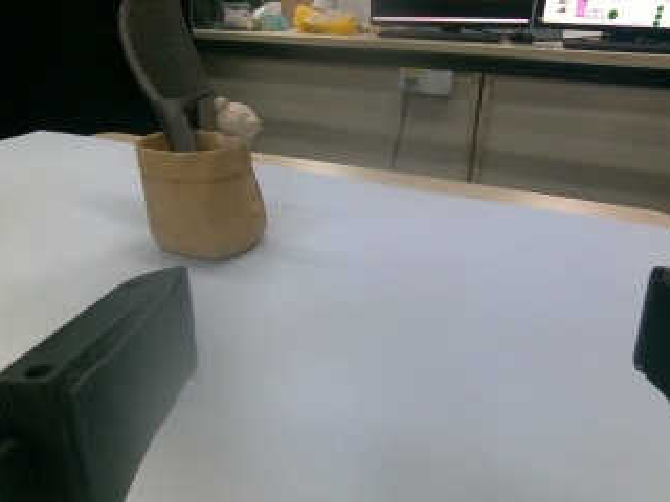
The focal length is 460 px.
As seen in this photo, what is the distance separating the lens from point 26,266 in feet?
1.083

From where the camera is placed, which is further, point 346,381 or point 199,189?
point 199,189

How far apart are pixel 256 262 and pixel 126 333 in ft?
0.866

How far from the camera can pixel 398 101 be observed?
153.6 centimetres

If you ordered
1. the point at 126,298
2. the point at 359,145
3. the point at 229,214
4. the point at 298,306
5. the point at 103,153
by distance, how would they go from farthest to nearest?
the point at 359,145 > the point at 103,153 > the point at 229,214 > the point at 298,306 > the point at 126,298

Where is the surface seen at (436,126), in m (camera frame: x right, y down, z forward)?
(0.347, -0.423, 1.519)

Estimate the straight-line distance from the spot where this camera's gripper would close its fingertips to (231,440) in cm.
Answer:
12.7

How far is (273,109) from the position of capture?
5.790ft

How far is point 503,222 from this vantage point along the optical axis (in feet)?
1.254

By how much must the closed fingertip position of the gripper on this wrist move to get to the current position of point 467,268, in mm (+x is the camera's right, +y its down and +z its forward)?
(76, 6, 204)

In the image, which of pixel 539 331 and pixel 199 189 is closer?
pixel 539 331

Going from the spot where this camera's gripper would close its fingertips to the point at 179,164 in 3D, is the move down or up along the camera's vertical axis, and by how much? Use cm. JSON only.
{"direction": "up", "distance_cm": 6.2}

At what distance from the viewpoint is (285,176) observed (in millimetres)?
490

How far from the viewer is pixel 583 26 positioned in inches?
58.74

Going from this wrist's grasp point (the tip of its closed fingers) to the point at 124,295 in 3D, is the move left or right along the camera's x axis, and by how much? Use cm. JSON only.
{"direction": "left", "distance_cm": 5.2}

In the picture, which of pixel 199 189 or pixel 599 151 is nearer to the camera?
pixel 199 189

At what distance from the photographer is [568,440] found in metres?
0.186

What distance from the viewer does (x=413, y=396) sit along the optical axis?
0.212 m

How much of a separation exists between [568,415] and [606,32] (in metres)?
1.720

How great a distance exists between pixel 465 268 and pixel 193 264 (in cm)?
19.1

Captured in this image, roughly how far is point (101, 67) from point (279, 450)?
57.68 inches

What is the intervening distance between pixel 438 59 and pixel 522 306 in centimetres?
128.4

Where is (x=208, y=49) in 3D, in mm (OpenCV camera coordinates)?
(-452, -729, 1673)

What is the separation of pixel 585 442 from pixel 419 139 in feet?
4.819

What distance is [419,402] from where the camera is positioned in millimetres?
209

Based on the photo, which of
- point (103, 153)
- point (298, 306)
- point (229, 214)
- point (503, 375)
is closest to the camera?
point (503, 375)

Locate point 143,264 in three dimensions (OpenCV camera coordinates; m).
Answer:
(-0.133, 0.010, 0.329)
